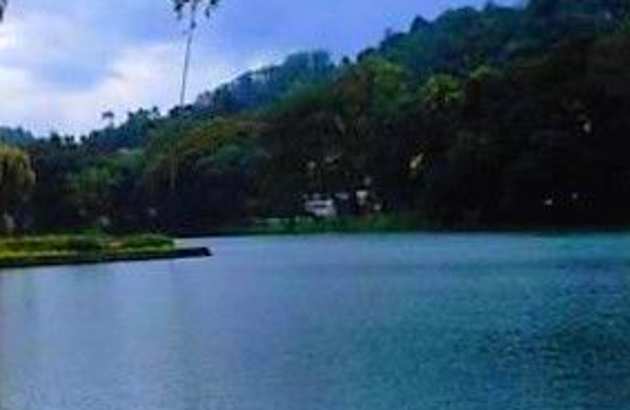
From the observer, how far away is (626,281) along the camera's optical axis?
43.3 metres

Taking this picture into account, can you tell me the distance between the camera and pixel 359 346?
29.2 metres

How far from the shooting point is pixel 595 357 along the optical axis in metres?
26.4

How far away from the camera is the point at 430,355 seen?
27.4 m

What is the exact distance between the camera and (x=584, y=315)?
33.9 metres

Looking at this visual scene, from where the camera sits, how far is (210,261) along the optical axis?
222ft

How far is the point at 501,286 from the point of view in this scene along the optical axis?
145 feet

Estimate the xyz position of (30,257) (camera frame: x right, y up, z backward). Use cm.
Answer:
(-1240, -229, -6412)

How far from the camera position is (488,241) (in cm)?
7801

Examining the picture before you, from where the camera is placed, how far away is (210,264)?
65.4m
